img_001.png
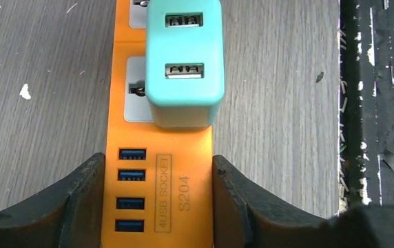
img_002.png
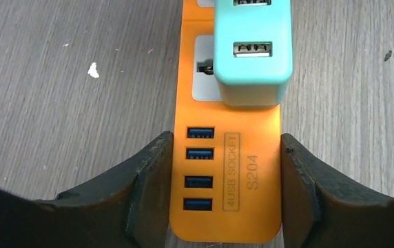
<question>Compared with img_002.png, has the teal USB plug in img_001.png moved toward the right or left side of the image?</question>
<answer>left</answer>
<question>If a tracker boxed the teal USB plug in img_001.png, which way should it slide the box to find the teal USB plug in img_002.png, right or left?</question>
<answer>right</answer>
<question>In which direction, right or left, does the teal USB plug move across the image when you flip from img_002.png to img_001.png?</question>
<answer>left</answer>
